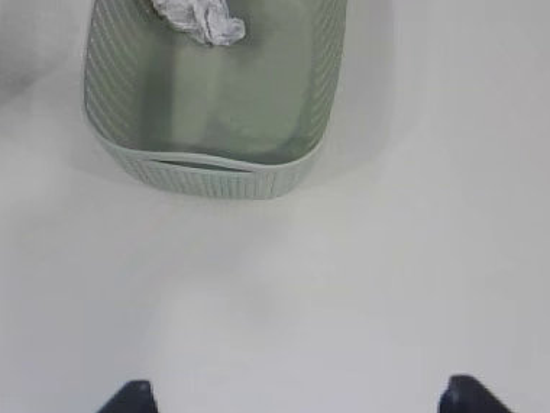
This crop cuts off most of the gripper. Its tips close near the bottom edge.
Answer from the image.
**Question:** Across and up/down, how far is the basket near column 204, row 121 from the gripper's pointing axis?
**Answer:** left 0.059m; down 0.056m

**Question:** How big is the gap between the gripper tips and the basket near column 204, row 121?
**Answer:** 0.421m

